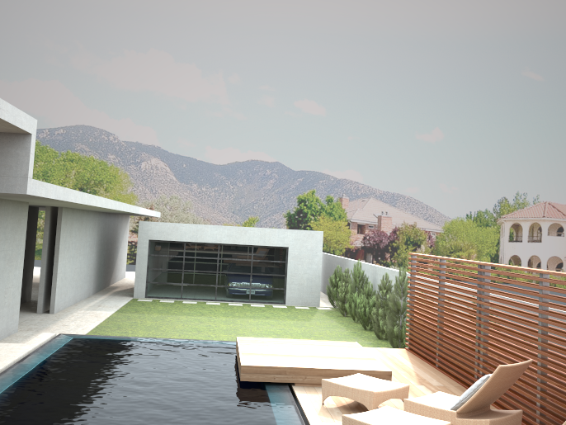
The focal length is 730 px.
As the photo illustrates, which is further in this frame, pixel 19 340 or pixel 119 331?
pixel 119 331

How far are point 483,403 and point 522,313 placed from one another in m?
1.31

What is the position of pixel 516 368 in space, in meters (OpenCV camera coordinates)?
(2.34, 1.56, 7.46)

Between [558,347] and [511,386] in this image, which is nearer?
[558,347]

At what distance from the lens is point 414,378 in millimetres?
10731

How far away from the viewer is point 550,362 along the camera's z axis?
7.76 metres

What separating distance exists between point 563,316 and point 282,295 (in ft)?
65.8

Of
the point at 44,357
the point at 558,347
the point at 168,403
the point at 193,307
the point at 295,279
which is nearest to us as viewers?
the point at 558,347

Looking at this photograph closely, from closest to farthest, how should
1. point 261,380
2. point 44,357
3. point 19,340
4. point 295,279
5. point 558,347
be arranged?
point 558,347 < point 261,380 < point 44,357 < point 19,340 < point 295,279

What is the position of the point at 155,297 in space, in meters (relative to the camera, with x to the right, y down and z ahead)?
(-4.64, 3.08, 26.77)

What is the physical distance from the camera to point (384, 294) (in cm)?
1907

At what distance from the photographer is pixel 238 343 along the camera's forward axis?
11.4m

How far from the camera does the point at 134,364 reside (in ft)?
34.8

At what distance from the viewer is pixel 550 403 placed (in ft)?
25.7

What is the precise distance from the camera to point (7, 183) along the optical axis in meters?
11.0

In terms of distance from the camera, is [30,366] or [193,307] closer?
[30,366]

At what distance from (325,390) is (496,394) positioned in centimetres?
202

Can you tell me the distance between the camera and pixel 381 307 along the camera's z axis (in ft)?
62.8

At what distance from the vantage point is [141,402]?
8412 mm

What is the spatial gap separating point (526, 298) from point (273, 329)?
1203 centimetres

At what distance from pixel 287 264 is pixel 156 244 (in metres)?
4.88

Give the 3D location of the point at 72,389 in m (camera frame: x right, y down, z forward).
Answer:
(-2.51, 2.11, 8.83)

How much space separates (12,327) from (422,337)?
9.25 metres
